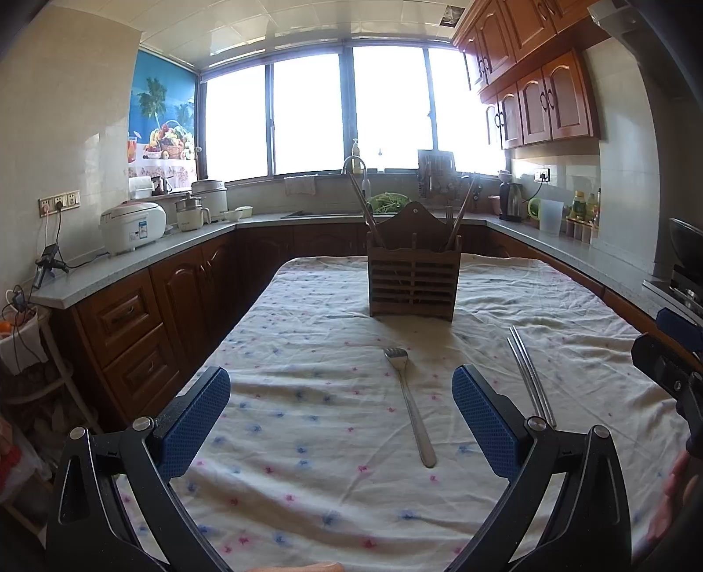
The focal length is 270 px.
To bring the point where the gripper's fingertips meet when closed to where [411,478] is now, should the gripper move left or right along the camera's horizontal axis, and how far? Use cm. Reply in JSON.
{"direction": "right", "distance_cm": 6.0}

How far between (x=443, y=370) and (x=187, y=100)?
102.95 inches

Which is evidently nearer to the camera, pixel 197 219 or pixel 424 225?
pixel 424 225

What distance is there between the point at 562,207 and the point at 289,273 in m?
1.195

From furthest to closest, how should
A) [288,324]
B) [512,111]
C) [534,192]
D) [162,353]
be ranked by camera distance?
[534,192], [512,111], [162,353], [288,324]

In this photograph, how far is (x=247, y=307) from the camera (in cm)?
167.6

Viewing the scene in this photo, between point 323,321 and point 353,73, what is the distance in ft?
7.155

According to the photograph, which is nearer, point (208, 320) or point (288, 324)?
point (288, 324)

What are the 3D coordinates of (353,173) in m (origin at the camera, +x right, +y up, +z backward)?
(0.112, 0.820, -1.810)

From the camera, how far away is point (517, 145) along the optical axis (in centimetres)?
119.2

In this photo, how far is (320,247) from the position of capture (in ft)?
4.827

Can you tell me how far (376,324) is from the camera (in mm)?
421

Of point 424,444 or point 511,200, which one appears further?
point 511,200

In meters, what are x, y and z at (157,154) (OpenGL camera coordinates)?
(-1.312, 0.973, -1.465)

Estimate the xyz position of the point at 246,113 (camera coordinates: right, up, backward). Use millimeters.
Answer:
(-789, 1506, -1894)

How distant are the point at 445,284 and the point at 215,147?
7.919ft

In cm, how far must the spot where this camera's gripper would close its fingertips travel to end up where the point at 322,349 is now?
23.8

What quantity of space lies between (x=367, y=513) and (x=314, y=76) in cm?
250.0

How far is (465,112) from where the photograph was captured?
167.6 centimetres

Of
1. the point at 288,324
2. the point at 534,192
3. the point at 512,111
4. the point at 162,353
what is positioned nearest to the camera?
the point at 288,324

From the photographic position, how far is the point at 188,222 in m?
1.366

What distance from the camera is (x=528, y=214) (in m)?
1.352

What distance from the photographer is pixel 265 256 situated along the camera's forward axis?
153.0cm

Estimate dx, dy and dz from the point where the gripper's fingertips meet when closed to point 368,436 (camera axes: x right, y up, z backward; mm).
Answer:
(28, -101, -92)

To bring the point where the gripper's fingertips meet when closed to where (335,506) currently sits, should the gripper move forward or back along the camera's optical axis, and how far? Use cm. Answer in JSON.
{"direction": "forward", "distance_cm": 2.4}

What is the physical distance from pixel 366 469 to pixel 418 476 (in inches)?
1.73

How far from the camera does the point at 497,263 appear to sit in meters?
0.662
